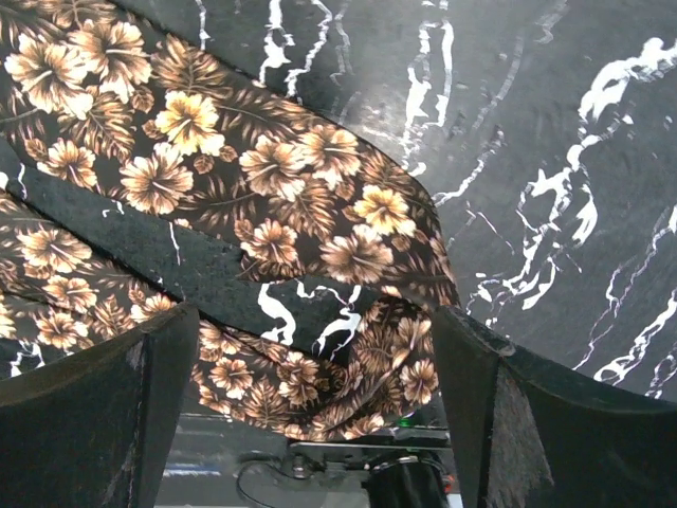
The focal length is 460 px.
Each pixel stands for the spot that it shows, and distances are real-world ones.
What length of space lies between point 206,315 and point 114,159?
0.107m

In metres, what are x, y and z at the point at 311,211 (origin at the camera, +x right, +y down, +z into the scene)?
(-0.012, -0.019, 0.209)

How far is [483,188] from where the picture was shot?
0.240 meters

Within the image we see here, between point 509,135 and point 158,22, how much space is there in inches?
6.46

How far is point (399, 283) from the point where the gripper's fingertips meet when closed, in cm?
6.2

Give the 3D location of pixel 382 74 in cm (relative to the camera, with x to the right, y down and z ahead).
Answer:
(1.9, -7.9, 20.1)

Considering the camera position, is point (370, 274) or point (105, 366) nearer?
point (105, 366)

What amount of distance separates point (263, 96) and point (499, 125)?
0.112 m

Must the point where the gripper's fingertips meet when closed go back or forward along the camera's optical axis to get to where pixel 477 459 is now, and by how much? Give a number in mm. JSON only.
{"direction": "back", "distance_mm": 46}

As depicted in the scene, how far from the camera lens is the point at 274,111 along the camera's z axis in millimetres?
200

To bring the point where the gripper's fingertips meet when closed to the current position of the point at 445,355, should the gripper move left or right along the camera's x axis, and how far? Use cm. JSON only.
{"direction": "right", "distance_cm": 3.9}

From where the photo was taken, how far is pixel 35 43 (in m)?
0.176

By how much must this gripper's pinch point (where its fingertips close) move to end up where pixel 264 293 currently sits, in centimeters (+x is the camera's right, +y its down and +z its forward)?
(-3.4, 0.4, 11.4)

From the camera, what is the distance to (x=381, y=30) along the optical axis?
19.1cm

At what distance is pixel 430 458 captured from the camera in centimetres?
35.8

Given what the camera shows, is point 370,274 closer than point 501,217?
Yes

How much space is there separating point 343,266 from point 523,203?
0.112 metres

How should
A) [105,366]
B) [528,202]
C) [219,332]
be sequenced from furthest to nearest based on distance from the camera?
1. [219,332]
2. [528,202]
3. [105,366]

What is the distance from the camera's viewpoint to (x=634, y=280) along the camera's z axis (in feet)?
0.955

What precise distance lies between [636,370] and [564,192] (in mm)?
191

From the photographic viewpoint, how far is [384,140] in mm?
218

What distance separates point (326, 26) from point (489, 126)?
0.295 ft

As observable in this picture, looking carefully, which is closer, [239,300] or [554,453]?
[554,453]

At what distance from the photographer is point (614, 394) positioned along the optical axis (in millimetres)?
73

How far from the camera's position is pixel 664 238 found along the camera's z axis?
0.274m

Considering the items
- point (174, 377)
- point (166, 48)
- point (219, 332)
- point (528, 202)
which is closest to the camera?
point (174, 377)

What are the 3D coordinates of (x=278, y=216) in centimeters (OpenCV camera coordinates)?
(-2.6, -1.7, 20.3)
